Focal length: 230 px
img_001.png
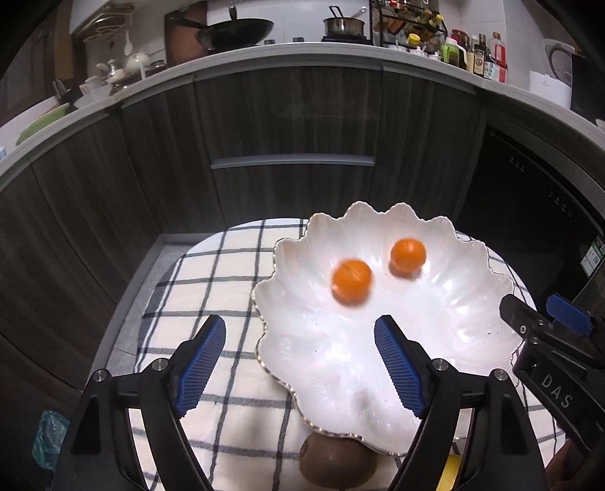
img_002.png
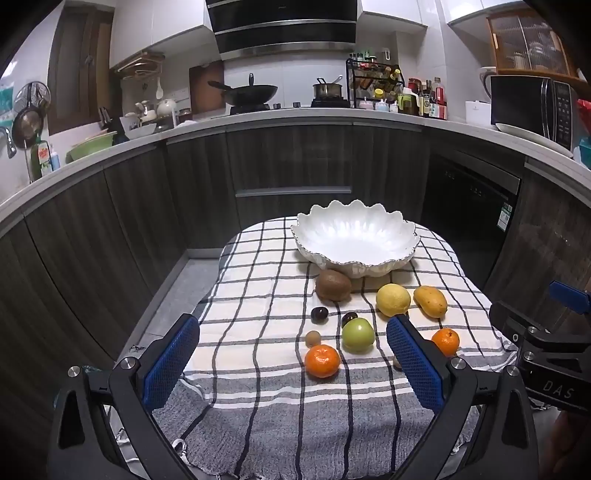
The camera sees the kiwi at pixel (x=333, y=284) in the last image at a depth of 37.3 centimetres.
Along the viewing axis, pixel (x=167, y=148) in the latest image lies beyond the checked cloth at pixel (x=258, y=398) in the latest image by 72.7 centimetres.
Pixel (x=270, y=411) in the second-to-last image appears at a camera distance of 18.3 centimetres.
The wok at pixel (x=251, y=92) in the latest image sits 97.4 centimetres from the camera.
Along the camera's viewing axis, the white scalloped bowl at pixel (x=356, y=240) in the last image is 55.6 centimetres out.
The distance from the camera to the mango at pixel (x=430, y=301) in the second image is 32.8 centimetres.
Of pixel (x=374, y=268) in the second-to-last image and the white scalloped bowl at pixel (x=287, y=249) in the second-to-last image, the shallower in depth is the white scalloped bowl at pixel (x=287, y=249) in the second-to-last image.
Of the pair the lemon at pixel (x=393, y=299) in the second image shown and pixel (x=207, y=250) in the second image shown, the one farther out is pixel (x=207, y=250) in the second image shown.
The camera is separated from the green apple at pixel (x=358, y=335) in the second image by 28.2 centimetres.
